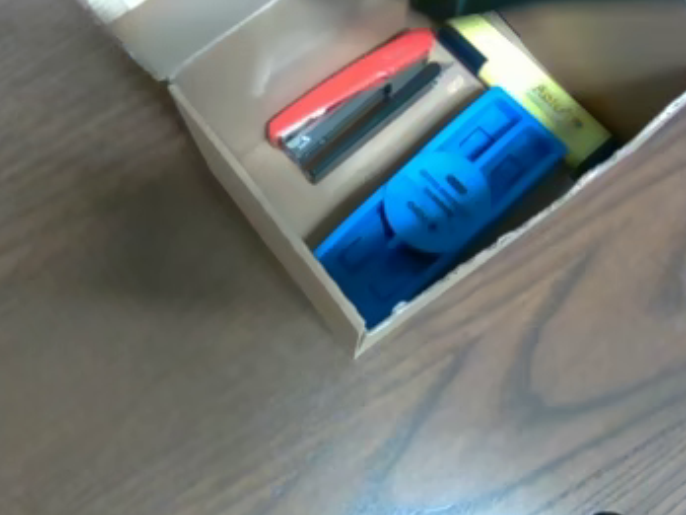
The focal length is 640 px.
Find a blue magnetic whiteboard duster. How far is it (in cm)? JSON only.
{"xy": [399, 241], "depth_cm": 32.2}
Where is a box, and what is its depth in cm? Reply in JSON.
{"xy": [241, 32], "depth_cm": 30.6}
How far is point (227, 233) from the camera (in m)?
0.36
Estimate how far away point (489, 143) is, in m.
0.33
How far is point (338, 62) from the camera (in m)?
0.35
